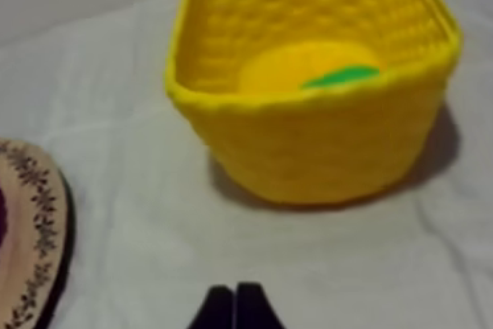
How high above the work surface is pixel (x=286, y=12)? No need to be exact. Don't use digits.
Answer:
Forty millimetres
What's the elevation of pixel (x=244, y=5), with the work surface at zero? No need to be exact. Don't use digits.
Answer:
Fifty-eight millimetres
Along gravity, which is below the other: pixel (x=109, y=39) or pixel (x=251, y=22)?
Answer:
Pixel (x=109, y=39)
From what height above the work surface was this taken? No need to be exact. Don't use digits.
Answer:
Two hundred seventy-two millimetres
